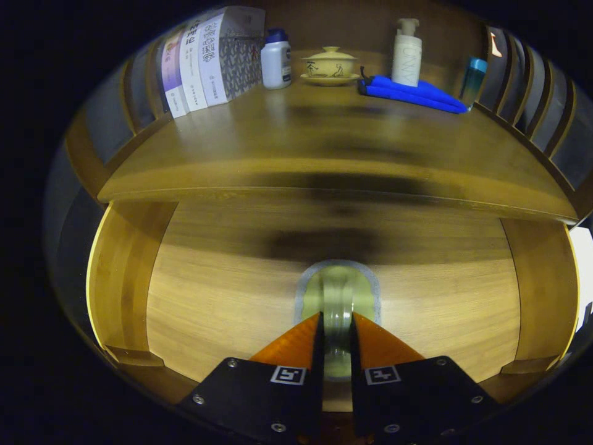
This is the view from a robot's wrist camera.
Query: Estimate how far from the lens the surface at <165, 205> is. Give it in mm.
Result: approximately 242 mm
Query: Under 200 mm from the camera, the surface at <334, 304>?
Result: yes
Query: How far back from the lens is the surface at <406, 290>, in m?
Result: approximately 0.164 m
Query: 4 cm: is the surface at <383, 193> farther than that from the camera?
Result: yes
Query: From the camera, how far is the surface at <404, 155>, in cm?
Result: approximately 11.2 cm
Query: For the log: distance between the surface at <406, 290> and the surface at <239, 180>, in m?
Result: approximately 0.180 m
